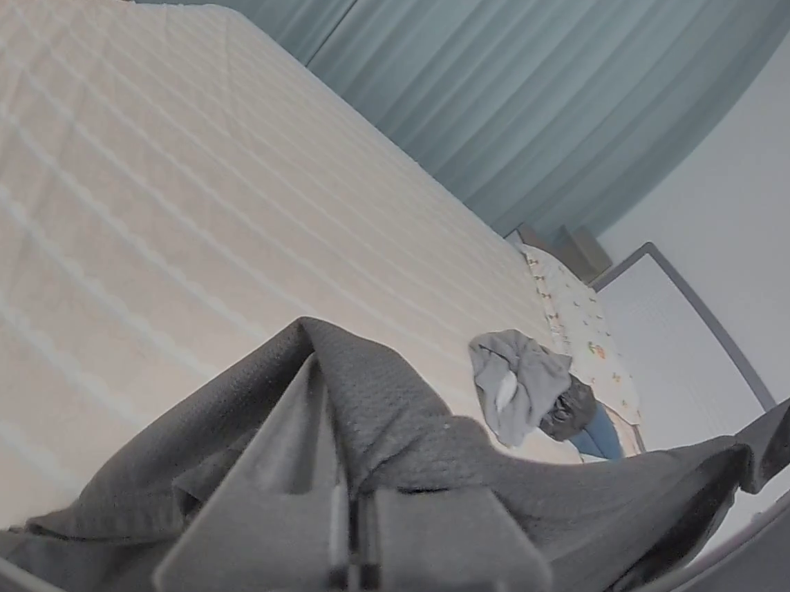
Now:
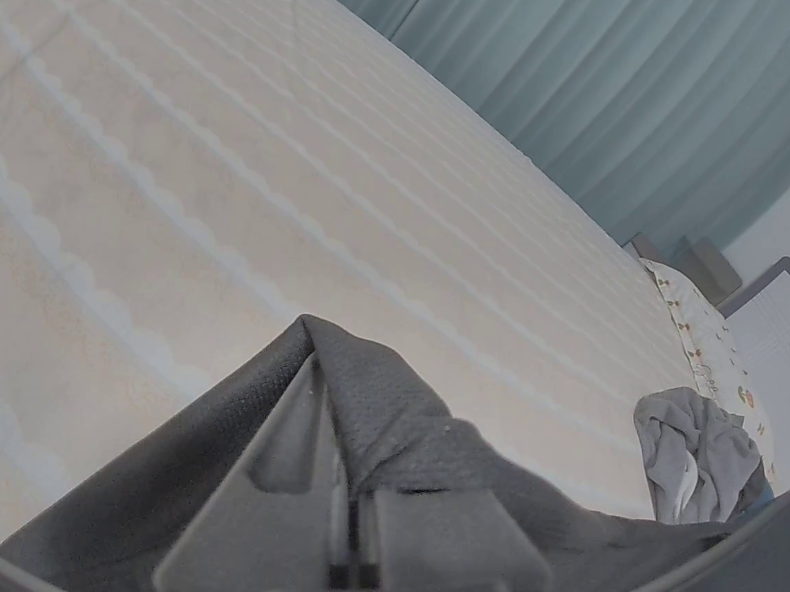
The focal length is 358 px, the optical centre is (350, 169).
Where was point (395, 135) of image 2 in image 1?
[300, 155]
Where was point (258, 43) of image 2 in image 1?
[205, 91]
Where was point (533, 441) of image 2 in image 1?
[374, 338]
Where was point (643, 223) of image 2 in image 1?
[526, 214]
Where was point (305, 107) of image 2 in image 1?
[238, 141]
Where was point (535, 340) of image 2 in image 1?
[385, 287]
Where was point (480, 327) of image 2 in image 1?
[344, 275]
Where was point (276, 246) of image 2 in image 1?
[227, 228]
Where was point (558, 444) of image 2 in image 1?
[393, 344]
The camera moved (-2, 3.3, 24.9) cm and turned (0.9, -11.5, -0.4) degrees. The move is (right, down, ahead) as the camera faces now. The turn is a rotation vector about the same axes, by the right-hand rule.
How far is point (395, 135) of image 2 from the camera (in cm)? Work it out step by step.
Same point in image 1: (300, 155)
Lens distortion: small
Corrected for the turn = (300, 155) rotated by (-0.9, 11.5, 0.4) degrees = (372, 161)
Parallax in y = 161 − 135 = 26 px
Pixels from centre = 161 − 169 = -8 px
Depth = (focal length × move down − pixels from centre × move ahead) / parallax = (358 × 3.3 − (-8) × 24.9) / 26 = (1181.4 − (-199.2)) / 26 = 1380.6 / 26 = 53.1 cm
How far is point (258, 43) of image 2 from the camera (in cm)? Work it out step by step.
Same point in image 1: (205, 91)
Lens distortion: too large to triangulate
Estimated depth ≈ 49.2 cm
